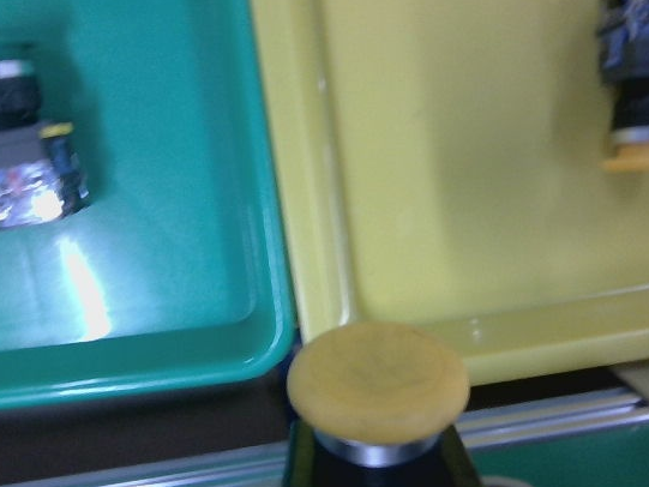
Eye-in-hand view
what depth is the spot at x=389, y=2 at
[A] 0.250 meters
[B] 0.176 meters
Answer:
[A] 0.250 meters
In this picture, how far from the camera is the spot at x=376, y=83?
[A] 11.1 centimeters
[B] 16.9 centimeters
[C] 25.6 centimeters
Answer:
[C] 25.6 centimeters
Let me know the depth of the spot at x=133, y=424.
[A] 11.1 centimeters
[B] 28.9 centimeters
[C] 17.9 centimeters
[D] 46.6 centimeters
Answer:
[B] 28.9 centimeters
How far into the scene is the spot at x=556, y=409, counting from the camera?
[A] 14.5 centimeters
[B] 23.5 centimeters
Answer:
[B] 23.5 centimeters
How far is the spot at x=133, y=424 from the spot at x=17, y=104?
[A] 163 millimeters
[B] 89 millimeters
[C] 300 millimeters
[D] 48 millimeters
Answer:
[A] 163 millimeters
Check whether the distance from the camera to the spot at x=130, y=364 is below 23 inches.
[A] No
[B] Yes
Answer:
[B] Yes
